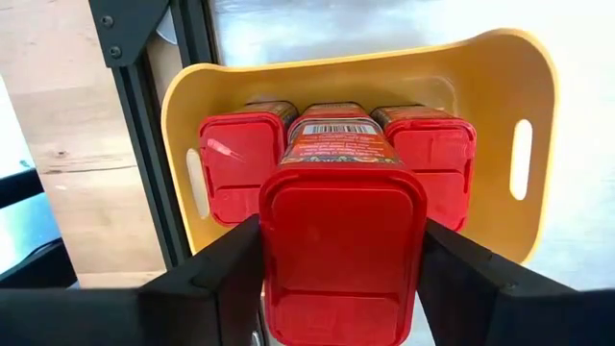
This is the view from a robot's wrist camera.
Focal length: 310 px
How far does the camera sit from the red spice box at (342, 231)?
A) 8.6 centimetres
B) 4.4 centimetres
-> A
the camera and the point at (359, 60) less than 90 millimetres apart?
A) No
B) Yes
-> A
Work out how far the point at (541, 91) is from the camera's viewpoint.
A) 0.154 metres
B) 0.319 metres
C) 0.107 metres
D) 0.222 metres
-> A
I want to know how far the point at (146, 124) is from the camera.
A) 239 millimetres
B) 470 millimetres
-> A
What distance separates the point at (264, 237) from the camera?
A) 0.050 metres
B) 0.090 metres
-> B
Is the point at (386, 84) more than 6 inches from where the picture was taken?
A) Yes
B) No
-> A
